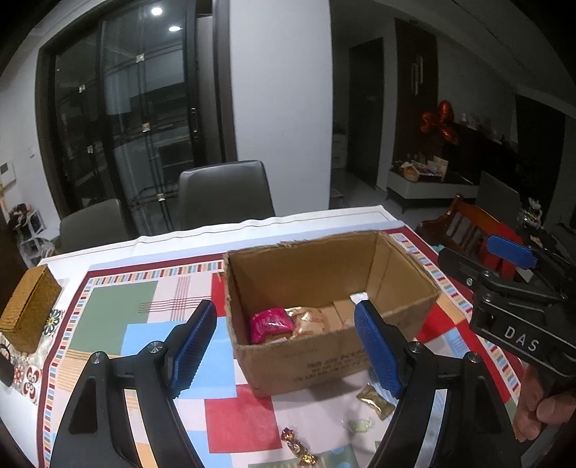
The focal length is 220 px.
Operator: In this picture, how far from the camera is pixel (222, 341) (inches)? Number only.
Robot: 13.0
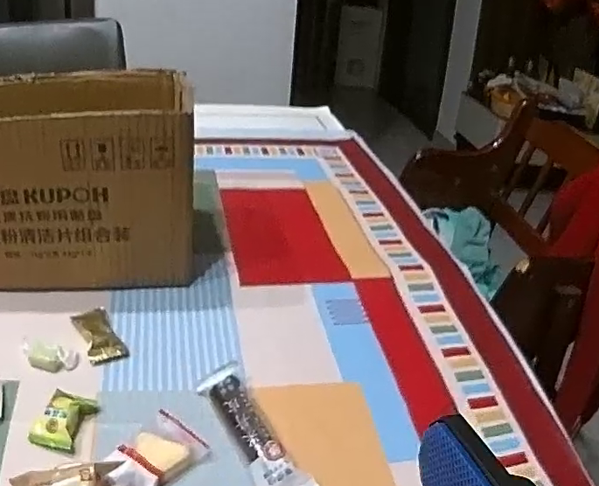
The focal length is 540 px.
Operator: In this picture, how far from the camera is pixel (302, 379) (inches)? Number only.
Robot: 14.5
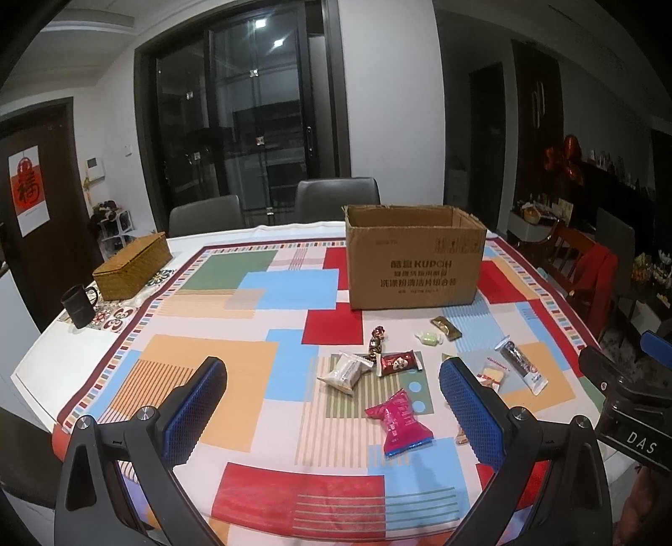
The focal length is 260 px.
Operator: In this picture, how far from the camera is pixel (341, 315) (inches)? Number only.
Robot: 17.5
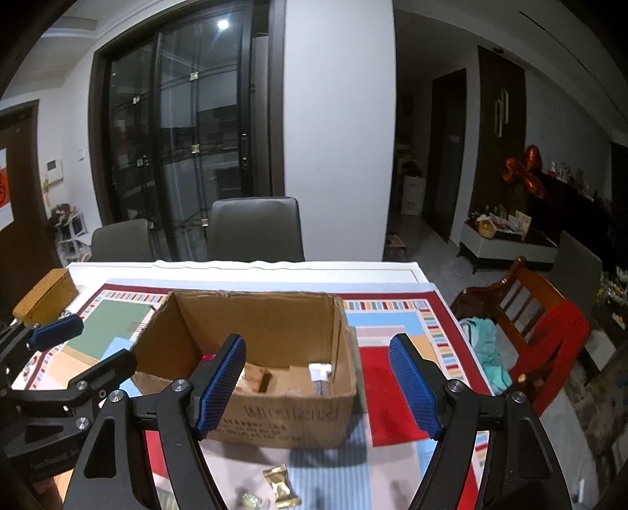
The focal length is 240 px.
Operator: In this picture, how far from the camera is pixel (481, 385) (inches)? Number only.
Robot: 12.0
